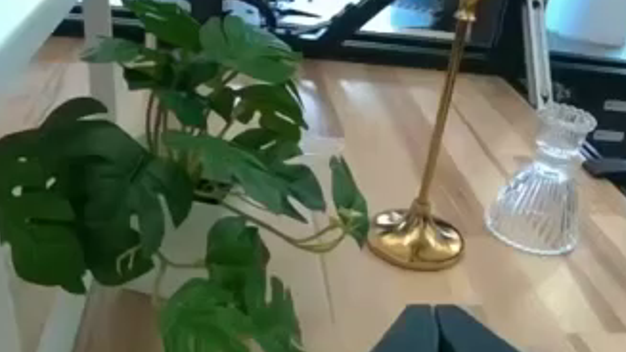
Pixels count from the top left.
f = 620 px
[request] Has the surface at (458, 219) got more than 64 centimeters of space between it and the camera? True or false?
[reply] false
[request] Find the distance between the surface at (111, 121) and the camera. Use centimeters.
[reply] 28.1 centimeters
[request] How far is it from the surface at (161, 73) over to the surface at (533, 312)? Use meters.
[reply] 0.251 meters
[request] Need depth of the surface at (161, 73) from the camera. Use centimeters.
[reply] 30.2 centimeters
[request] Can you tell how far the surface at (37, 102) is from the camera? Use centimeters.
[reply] 55.1 centimeters
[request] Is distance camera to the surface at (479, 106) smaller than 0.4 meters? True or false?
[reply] false
